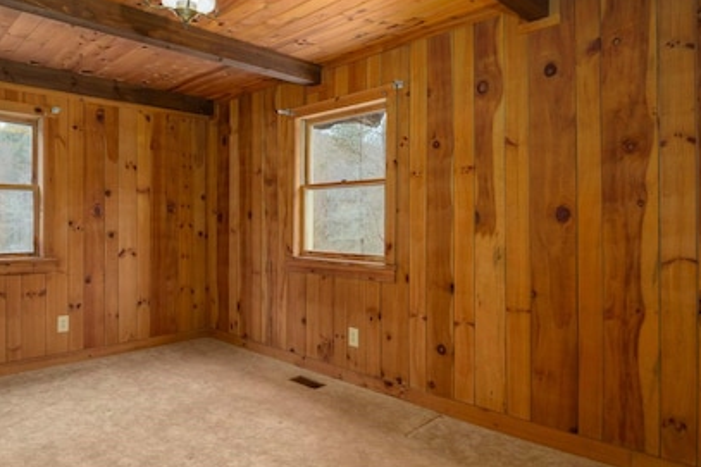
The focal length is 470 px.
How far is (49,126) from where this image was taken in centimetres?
330

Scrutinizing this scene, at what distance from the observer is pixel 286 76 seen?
3.28m

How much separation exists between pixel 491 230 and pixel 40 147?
3290 millimetres

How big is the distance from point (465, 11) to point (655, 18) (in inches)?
33.2

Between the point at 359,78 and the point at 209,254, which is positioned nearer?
the point at 359,78

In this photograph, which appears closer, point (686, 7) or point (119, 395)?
point (686, 7)

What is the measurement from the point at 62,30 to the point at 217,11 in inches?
39.9

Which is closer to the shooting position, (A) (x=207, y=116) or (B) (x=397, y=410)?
(B) (x=397, y=410)

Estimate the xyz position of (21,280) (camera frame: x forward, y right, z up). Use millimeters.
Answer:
(3184, -2502, -358)

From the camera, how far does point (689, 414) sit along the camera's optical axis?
230cm

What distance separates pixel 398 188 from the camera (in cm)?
312

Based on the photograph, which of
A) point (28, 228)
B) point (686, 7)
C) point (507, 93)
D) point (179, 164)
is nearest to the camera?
point (686, 7)

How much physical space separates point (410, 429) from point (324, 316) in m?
1.11

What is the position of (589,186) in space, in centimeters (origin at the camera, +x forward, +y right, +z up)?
(249, 113, 23)

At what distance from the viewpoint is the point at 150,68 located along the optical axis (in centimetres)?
338

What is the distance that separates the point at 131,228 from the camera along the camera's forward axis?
12.7ft

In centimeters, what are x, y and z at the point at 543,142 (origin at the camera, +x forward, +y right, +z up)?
(261, 97, 48)

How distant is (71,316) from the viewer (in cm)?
347

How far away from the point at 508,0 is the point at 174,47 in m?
1.81

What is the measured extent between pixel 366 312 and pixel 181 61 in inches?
88.9

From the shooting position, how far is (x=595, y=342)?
2506mm

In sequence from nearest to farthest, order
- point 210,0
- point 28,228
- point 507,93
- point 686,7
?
point 210,0
point 686,7
point 507,93
point 28,228

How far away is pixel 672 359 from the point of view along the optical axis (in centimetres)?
233
